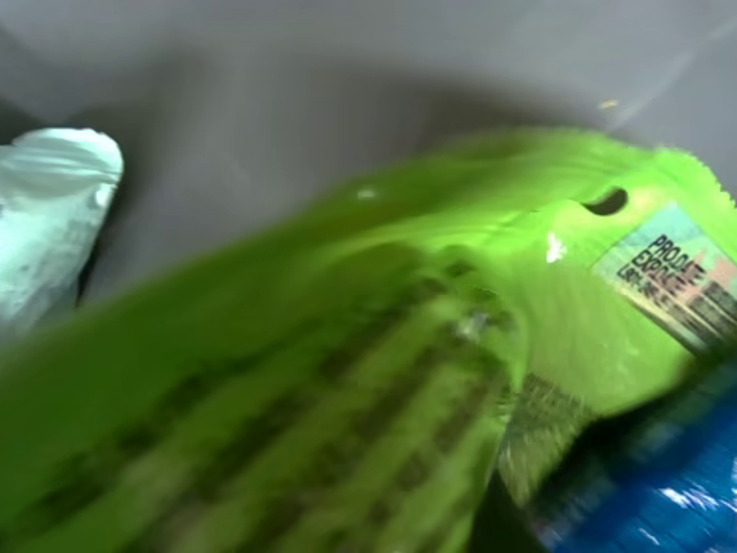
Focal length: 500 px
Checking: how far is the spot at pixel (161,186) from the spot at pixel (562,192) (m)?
0.095 m

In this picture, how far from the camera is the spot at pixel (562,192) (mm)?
102 mm

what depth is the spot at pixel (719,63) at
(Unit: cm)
10.1 cm

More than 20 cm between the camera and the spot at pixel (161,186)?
no

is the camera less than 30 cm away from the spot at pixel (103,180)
yes

